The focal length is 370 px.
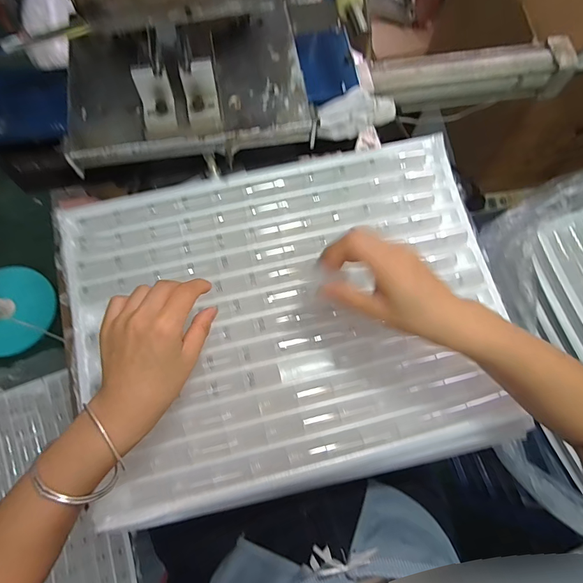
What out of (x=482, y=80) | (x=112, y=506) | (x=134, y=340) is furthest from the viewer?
(x=482, y=80)

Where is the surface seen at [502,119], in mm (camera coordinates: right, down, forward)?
(400, -323, 759)

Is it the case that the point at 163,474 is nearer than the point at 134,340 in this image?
No

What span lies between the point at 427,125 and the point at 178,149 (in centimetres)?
87.1

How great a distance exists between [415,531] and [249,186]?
44.4cm

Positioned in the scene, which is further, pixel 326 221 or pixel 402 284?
pixel 326 221

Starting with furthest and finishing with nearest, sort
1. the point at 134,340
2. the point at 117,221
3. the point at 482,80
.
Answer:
1. the point at 482,80
2. the point at 117,221
3. the point at 134,340

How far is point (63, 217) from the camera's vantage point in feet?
1.382

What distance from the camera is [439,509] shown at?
1.580ft

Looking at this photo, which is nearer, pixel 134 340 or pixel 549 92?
pixel 134 340

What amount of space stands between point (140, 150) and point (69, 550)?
68.4cm

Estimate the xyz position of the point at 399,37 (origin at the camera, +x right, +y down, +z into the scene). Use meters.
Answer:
(0.308, -0.724, 1.154)

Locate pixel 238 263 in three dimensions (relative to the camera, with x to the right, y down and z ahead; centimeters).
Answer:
(-6.0, -2.9, 41.6)

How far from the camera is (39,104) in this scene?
0.429m

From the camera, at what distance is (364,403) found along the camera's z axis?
37.4cm

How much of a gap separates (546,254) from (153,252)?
544 millimetres

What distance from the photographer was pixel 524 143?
0.783 meters

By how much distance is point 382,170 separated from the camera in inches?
18.13

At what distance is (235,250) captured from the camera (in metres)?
0.420

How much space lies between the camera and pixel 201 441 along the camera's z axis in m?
0.349

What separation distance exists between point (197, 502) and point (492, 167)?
88.0 centimetres

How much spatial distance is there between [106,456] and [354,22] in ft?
1.398

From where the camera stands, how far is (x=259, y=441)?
354mm
